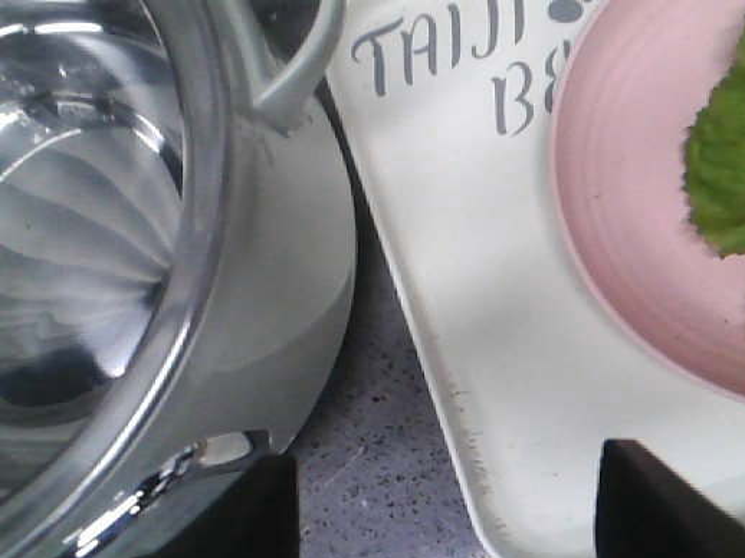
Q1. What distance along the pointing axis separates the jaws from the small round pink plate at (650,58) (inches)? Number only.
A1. 8.7

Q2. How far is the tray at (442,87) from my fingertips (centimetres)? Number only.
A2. 23.4

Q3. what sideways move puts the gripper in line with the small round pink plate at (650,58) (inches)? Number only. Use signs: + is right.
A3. +3.6

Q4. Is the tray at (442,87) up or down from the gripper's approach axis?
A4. up

